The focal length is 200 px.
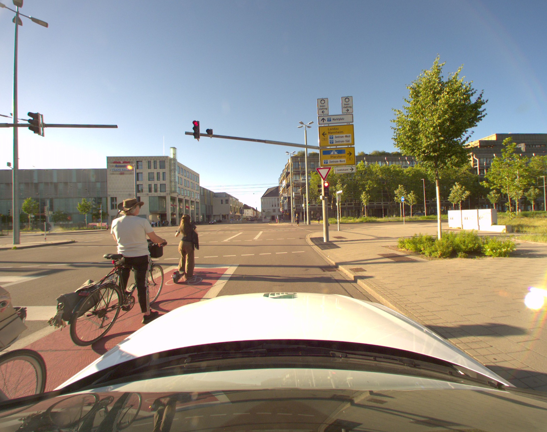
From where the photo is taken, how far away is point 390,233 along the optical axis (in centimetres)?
1352

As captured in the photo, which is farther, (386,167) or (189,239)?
(386,167)

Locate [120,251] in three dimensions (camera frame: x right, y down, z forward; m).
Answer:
(-2.20, 0.50, 2.87)

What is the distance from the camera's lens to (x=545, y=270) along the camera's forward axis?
4.41 meters

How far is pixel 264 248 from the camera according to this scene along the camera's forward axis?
30.9ft

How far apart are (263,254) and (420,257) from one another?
525cm

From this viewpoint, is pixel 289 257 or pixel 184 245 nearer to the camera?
pixel 184 245

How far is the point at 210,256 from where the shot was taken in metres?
7.75

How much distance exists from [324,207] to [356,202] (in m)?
12.9

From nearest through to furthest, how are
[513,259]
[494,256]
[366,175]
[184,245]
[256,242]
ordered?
1. [184,245]
2. [513,259]
3. [494,256]
4. [256,242]
5. [366,175]

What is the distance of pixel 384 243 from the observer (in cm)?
941

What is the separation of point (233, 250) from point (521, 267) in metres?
8.75

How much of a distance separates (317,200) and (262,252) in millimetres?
66611

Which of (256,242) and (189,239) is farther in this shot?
(256,242)

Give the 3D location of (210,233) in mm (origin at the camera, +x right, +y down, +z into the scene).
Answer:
(-6286, 1744, 19332)

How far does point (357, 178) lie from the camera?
208 ft

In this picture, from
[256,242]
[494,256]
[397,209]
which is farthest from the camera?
[397,209]

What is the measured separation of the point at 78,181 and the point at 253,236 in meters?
72.2

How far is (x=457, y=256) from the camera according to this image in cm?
603

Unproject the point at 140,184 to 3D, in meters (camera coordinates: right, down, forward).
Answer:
(-40.98, -8.87, 61.35)

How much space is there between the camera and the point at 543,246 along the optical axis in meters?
6.90

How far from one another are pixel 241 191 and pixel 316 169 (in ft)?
78.2

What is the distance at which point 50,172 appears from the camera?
5915cm
